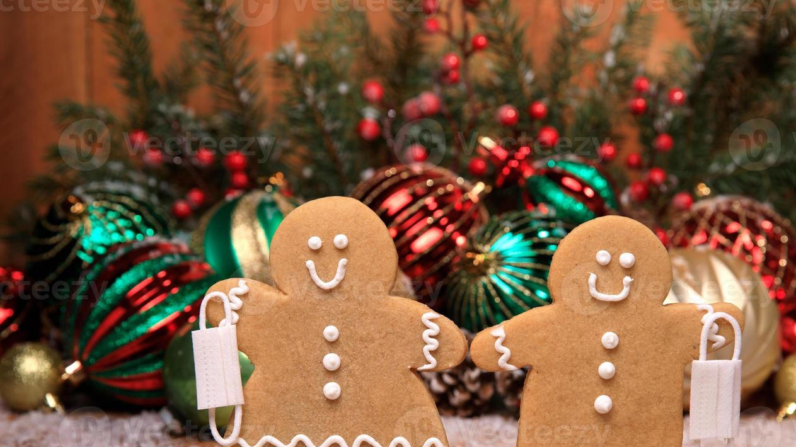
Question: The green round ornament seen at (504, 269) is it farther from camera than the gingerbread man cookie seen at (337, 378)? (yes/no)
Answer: Yes

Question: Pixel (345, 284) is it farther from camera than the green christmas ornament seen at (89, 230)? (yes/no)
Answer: No

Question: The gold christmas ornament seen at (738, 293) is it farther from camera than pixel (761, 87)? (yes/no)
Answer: No

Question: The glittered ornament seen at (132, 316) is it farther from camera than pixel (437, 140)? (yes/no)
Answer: No

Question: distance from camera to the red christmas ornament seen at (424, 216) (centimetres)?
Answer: 57.3 cm from the camera.

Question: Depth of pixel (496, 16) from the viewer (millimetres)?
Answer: It's 632 mm away.

